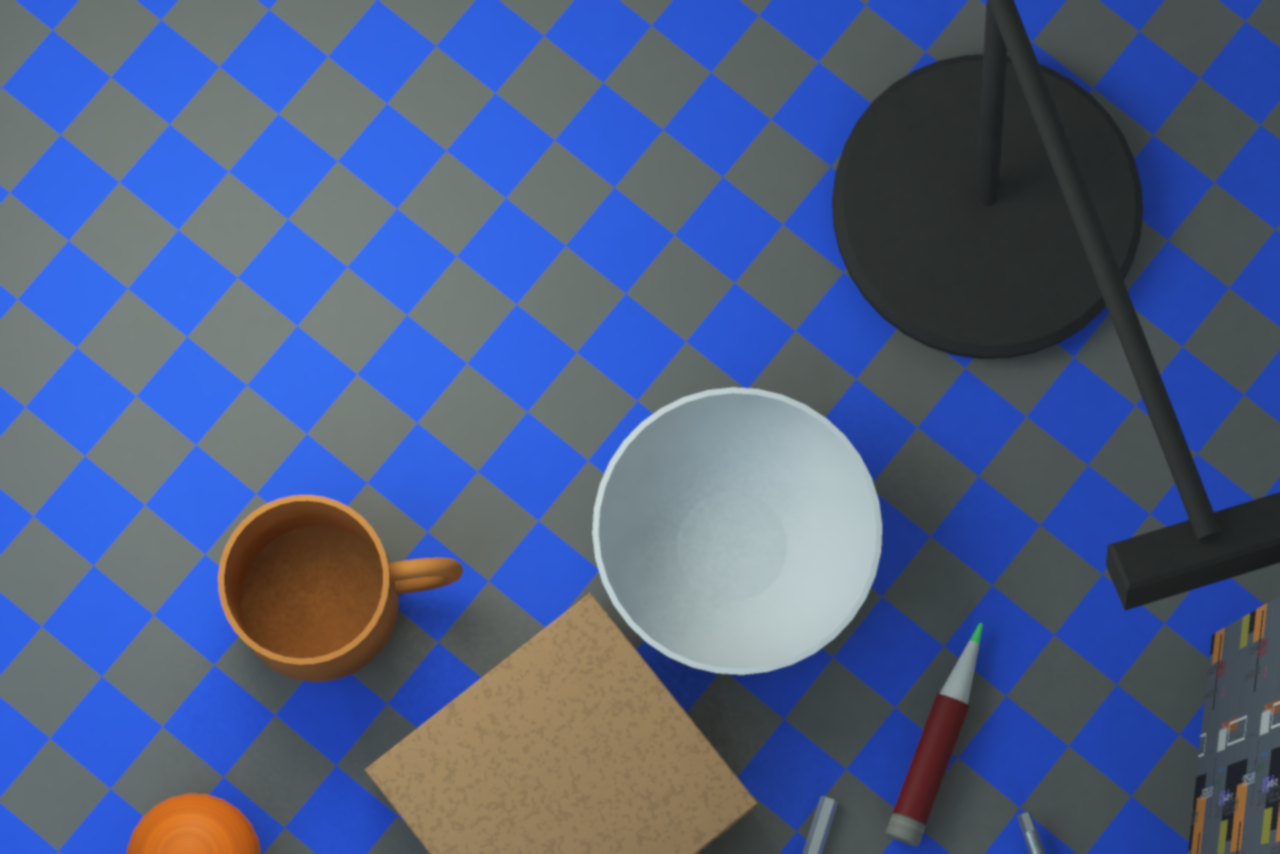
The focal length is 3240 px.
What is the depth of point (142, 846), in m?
1.652
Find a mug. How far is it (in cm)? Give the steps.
Pixel: (317, 587)
Opposite edges: (226, 546), (392, 629)
Apparent size = √((392 − 226)² + (629 − 546)²) = 186 px
Actual size ≈ 9.8 cm
Distance = focal length × actual size / apparent size = 3240 × 9.8 / 186 = 170.7 cm
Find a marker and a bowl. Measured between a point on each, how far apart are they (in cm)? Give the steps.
Marker: at (934, 750), depth ≈ 170.5 cm
Bowl: at (737, 531), depth ≈ 173.9 cm
Offset in the image plane ≈ 15.4 cm
Depth offset = 173.9 − 170.5 = 3.4 cm
Total distance = √(offset in the image plane² + depth offset²) = √(15.4² + 3.4²) = 15.8 cm
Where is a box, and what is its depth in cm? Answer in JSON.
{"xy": [564, 756], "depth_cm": 165.4}
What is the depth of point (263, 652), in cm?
163.4
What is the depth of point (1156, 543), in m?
1.490
